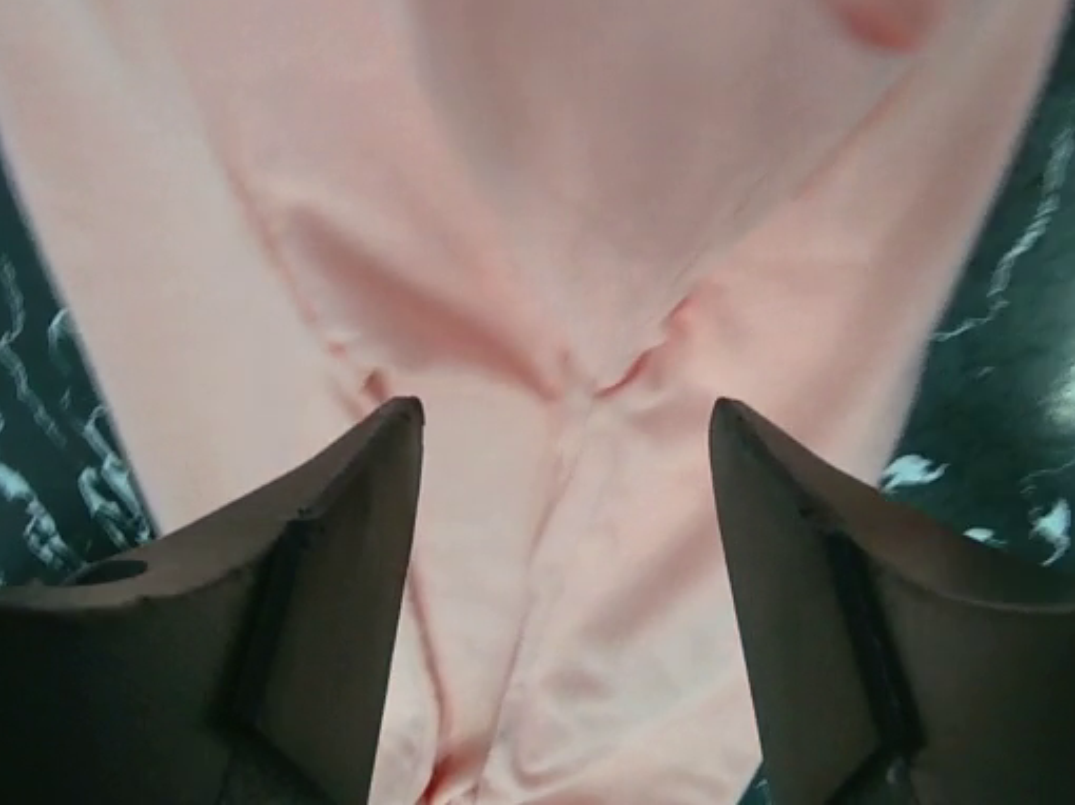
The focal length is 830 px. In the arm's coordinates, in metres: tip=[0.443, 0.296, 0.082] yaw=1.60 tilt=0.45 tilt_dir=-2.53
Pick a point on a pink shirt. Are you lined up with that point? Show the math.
Pink shirt: at (568, 119)
Going straight down, the gripper lands at: (633, 264)
Gap right in the image ≈ -0.016 m
Gap up in the image ≈ 0.035 m
Image right, in the arm's axes = (cos(yaw), sin(yaw)) = (cos(1.60), sin(1.60)) = (-0.029, 1.000)
Image up, in the arm's axes = (-sin(yaw), cos(yaw)) = (-1.000, -0.029)
Move = gap right × image right + gap up × image up = -0.016 × (-0.029, 1.000) + 0.035 × (-1.000, -0.029) = (-0.035, -0.017) m
New position = tip + move = (0.443, 0.296) + (-0.035, -0.017) = (0.408, 0.279) m
Distance to move = √((-0.035)² + (-0.017)²) = 0.039 m
Lined up (within 0.02 m)? 0.039 ≥ 0.02, so no
